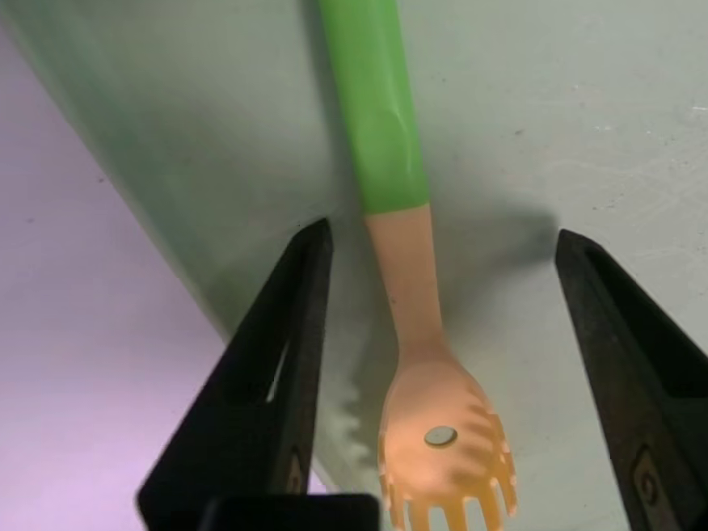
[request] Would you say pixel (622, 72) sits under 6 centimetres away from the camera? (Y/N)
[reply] N
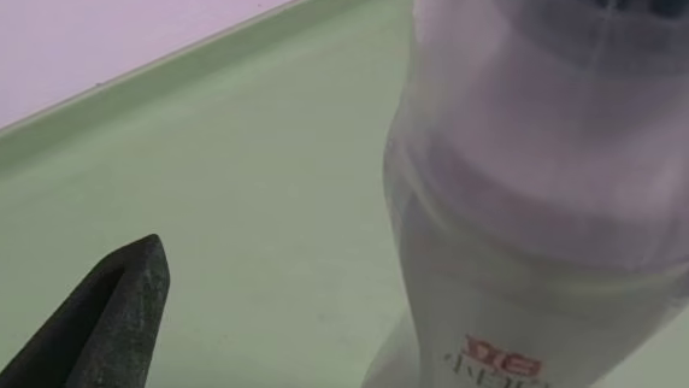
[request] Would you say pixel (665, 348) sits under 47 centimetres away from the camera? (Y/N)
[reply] Y
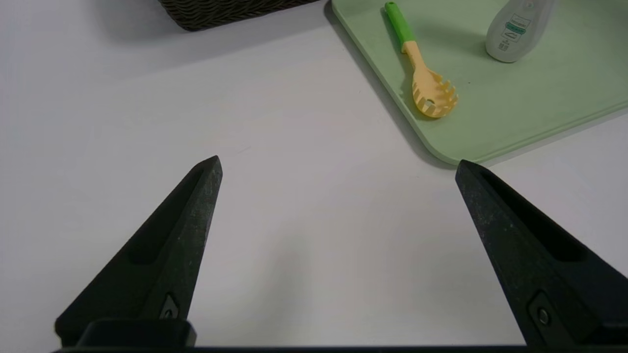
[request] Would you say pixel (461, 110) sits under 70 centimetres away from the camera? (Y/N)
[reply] Y
